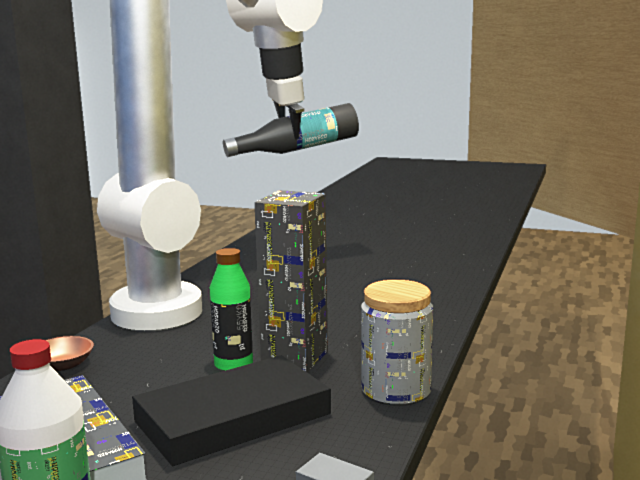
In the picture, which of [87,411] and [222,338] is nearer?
[87,411]

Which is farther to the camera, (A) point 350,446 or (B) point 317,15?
(B) point 317,15

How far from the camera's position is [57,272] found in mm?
2271

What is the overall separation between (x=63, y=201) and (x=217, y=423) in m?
1.648

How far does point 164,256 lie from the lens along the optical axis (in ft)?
3.658

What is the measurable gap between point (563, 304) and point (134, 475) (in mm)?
3336

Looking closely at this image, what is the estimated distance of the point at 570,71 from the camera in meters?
5.184

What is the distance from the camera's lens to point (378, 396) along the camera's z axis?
882mm

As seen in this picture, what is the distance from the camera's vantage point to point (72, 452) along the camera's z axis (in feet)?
2.044

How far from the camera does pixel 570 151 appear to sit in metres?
5.282

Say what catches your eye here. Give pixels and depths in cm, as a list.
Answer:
- box (292, 276): 93.8 cm

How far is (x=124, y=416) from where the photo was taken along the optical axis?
871mm

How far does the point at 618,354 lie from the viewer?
3.206 metres

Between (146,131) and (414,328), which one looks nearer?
(414,328)

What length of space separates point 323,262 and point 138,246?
29.0 cm

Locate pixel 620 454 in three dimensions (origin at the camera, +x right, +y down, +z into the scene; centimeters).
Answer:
(81.4, 58.1, 208.3)

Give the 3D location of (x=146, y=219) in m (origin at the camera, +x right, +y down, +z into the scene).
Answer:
(-0.239, -0.028, 1.061)

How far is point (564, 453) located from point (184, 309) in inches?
70.20
